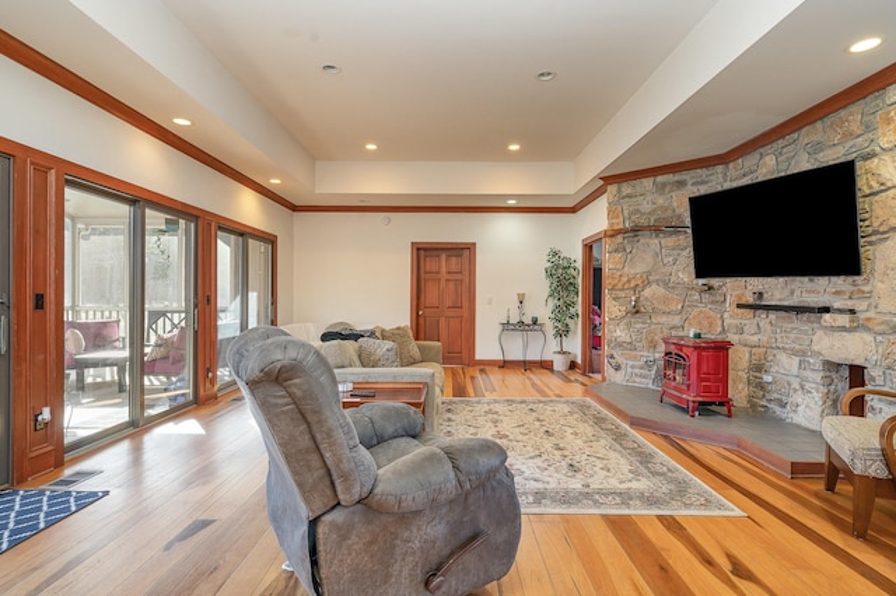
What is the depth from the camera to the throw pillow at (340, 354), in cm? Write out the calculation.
Opposite edges: (319, 350), (357, 348)
True size parallel to the image plane ≈ 29.9 cm
Size in the image = √((357 − 319)² + (350 − 348)²) = 38 px
Focal length ≈ 450 px
Depth = focal length × true size / size in the image = 450 × 29.9 / 38 = 354.1 cm
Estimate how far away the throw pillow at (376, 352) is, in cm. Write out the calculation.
Opposite edges: (357, 352), (398, 352)
True size parallel to the image plane ≈ 33.9 cm
Size in the image = 398 − 357 = 41 px
Depth = focal length × true size / size in the image = 450 × 33.9 / 41 = 372.1 cm
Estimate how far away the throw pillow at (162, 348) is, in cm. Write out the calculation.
Opposite edges: (145, 361), (176, 330)
True size parallel to the image plane ≈ 41.0 cm
Size in the image = √((176 − 145)² + (361 − 330)²) = 44 px
Depth = focal length × true size / size in the image = 450 × 41.0 / 44 = 419.3 cm
